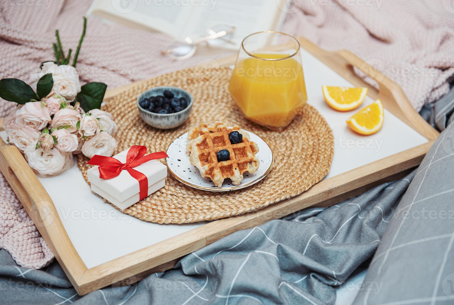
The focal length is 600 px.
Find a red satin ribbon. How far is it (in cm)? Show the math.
Location: (131, 162)
Opposite edges: (86, 163), (166, 157)
Size in the image = √((166 − 86)² + (163 − 157)²) = 80 px
Actual size ≈ 9.8 cm
Depth = focal length × actual size / size in the image = 600 × 9.8 / 80 = 73.5 cm
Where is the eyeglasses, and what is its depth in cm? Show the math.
Location: (192, 45)
Opposite edges: (162, 54), (234, 30)
Size in the image = √((234 − 162)² + (54 − 30)²) = 76 px
Actual size ≈ 14.4 cm
Depth = focal length × actual size / size in the image = 600 × 14.4 / 76 = 113.7 cm
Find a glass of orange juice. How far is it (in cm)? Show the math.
Location: (269, 79)
Opposite edges: (266, 31), (271, 128)
Size in the image = √((271 − 266)² + (128 − 31)²) = 97 px
Actual size ≈ 13.7 cm
Depth = focal length × actual size / size in the image = 600 × 13.7 / 97 = 84.7 cm
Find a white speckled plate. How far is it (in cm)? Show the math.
Location: (203, 183)
Opposite edges: (167, 166), (272, 166)
Size in the image = 272 − 167 = 105 px
Actual size ≈ 13.6 cm
Depth = focal length × actual size / size in the image = 600 × 13.6 / 105 = 77.7 cm
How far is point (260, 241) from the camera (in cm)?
74.6
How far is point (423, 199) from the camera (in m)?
0.705
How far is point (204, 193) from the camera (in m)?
0.773
